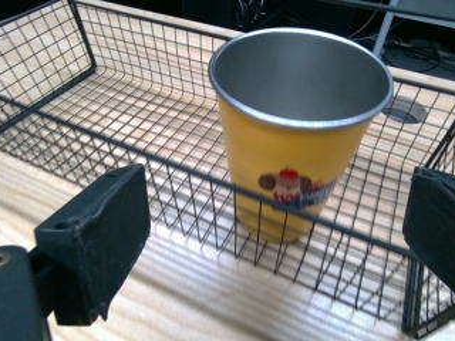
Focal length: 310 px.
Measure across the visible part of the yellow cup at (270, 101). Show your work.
Real size ≈ 7.3 cm
Edges: (209, 71), (357, 145)
Size in pixels = √((357 − 209)² + (145 − 71)²) = 165 px
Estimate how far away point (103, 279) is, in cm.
6.6
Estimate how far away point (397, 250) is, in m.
0.12
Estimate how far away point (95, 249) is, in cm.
6.3
